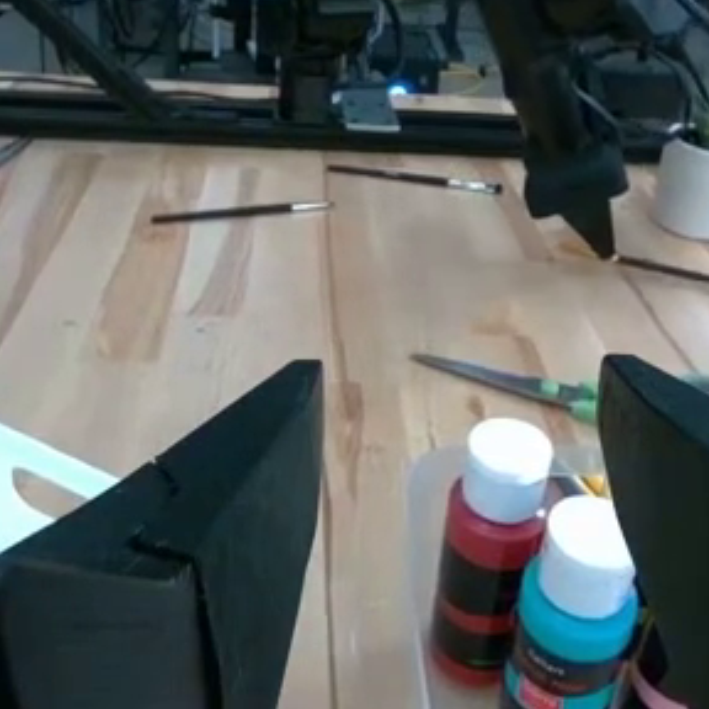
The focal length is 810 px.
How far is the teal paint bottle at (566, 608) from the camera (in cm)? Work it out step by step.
True size ≈ 3.2 cm
Opposite edges: (521, 599), (632, 621)
Apparent size = √((632 - 521)² + (621 - 599)²) = 113 px
Depth = focal length × true size / apparent size = 810 × 3.2 / 113 = 22.9 cm
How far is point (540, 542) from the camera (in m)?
0.248
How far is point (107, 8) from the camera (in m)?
1.683
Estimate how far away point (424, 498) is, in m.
0.369
